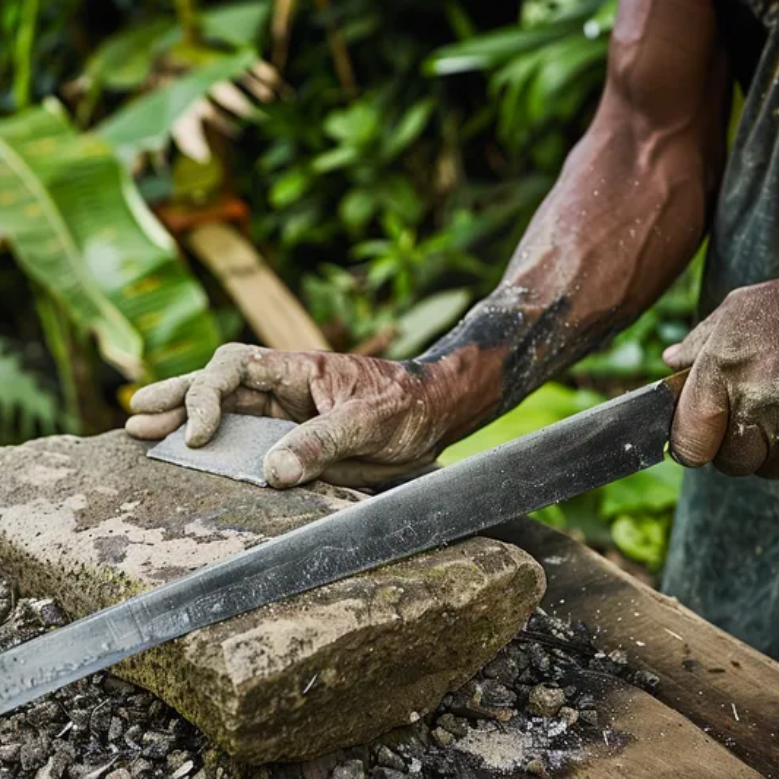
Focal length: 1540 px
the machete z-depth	872 millimetres
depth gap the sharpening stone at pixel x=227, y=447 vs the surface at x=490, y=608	131 millimetres
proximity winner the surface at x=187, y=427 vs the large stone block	the large stone block
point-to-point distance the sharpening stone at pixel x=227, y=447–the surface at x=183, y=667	210 millimetres
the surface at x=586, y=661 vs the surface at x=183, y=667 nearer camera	the surface at x=183, y=667
